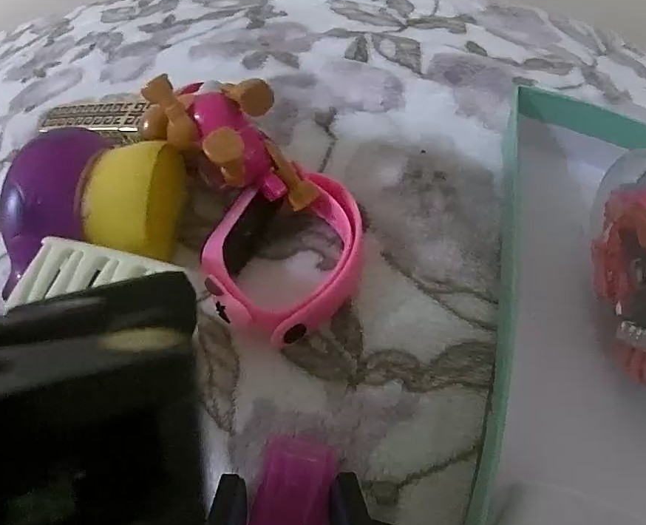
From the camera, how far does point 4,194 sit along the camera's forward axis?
5.19 inches

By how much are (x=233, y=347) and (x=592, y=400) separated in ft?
0.385

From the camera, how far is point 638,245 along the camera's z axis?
0.346 feet

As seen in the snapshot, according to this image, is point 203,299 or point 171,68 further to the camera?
point 171,68

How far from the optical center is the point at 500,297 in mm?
145

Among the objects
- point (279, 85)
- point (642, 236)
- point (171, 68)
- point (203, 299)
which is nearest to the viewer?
point (642, 236)

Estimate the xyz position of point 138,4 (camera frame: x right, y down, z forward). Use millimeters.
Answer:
(-149, -235, 329)

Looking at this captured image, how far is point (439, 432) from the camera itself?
0.402ft

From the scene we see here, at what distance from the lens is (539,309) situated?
5.42 inches

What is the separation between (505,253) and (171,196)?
11.3 centimetres

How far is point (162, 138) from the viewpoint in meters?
0.162

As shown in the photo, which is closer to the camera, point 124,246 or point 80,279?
point 80,279

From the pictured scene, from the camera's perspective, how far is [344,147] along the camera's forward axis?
18.8cm

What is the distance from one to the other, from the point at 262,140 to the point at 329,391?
8.3 cm

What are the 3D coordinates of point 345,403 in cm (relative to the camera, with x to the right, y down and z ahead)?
(0.7, 4.1, 13.0)

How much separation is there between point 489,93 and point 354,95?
0.066 metres

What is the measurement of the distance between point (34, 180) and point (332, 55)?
0.538 feet

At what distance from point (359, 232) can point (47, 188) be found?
10.4 cm

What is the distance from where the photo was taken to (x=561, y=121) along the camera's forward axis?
166mm

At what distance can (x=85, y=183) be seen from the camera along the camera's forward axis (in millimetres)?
135

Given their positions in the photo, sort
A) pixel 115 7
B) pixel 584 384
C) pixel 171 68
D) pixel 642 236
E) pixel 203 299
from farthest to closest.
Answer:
pixel 115 7 → pixel 171 68 → pixel 203 299 → pixel 584 384 → pixel 642 236

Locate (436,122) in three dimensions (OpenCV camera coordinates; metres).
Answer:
(0.050, -0.064, 0.193)

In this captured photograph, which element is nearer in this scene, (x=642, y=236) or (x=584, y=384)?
(x=642, y=236)
